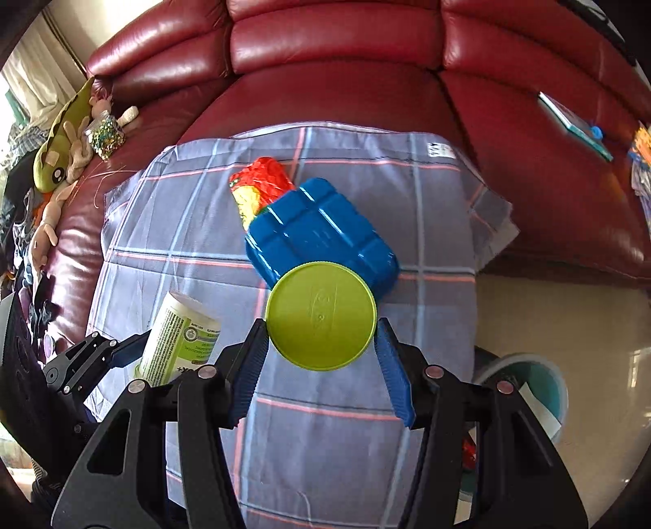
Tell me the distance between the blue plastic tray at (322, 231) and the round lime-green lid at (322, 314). 11.4 cm.
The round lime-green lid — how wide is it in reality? 5.5 cm.
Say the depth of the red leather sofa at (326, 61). 58.8 cm.
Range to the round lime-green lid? 11.9 cm.
